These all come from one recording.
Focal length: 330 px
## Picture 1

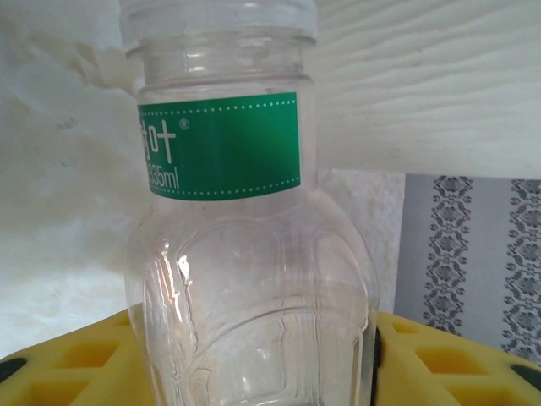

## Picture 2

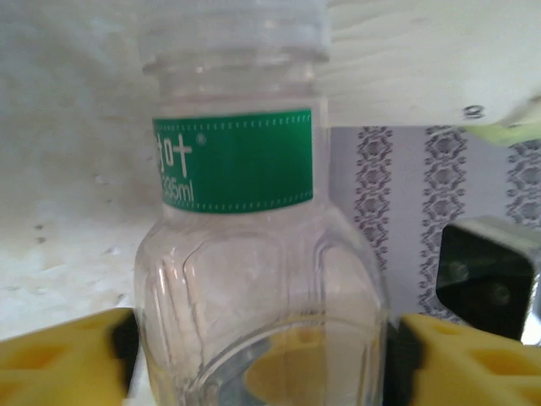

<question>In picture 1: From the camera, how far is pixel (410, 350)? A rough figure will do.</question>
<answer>Roughly 7 cm from the viewpoint.</answer>
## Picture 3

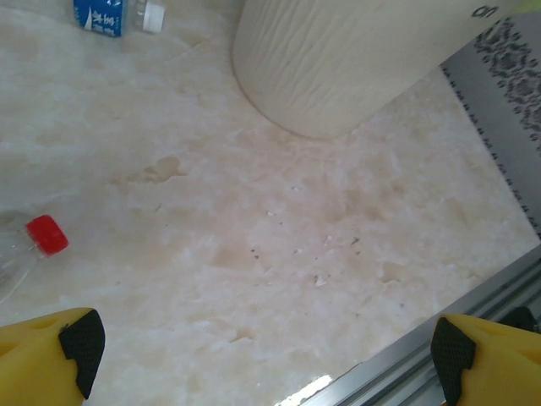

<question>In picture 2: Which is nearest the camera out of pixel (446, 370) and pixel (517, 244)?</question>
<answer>pixel (446, 370)</answer>
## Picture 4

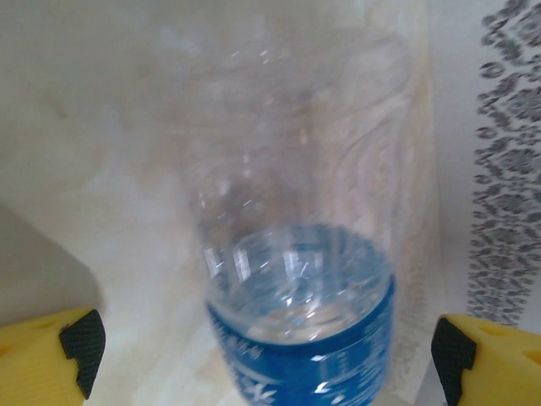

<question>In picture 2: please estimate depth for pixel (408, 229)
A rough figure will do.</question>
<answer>Around 65 cm.</answer>
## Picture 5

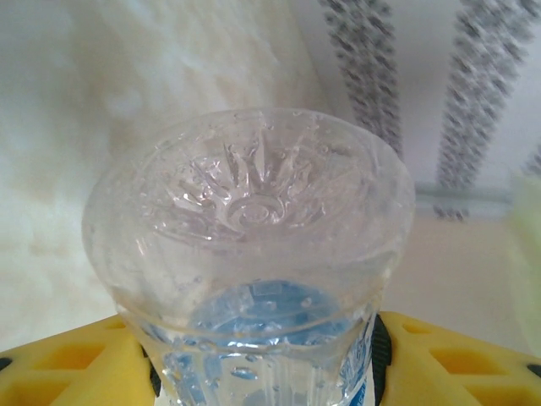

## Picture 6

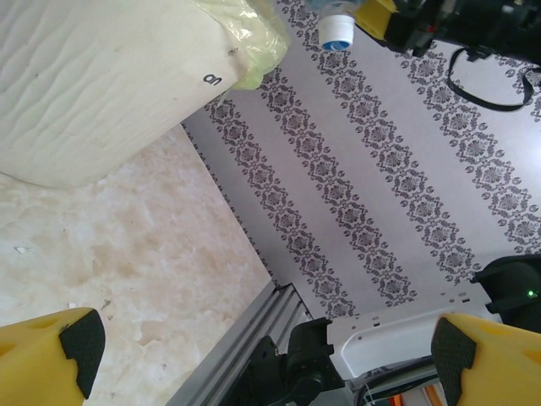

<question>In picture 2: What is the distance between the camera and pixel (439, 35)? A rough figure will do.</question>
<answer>19 cm from the camera.</answer>
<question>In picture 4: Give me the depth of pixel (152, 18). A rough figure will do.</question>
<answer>Roughly 9 cm.</answer>
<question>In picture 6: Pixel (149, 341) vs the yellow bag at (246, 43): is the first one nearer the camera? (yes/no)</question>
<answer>No</answer>
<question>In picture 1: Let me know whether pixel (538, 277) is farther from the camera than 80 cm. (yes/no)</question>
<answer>No</answer>
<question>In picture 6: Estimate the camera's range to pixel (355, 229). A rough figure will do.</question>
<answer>Close to 72 cm.</answer>
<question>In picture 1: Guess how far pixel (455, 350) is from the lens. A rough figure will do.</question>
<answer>7 cm from the camera.</answer>
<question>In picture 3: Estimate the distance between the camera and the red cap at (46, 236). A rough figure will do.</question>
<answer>It's roughly 26 cm from the lens.</answer>
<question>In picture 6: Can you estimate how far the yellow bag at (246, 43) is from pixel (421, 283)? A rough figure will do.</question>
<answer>The distance is about 62 cm.</answer>
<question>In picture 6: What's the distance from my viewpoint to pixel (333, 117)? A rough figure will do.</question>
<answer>Approximately 70 cm.</answer>
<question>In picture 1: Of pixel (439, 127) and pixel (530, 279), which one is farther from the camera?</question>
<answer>Pixel (530, 279) sits farther back.</answer>
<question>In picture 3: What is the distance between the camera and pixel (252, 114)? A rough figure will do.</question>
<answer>Roughly 43 cm.</answer>
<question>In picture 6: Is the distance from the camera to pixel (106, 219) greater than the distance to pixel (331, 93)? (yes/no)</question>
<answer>No</answer>
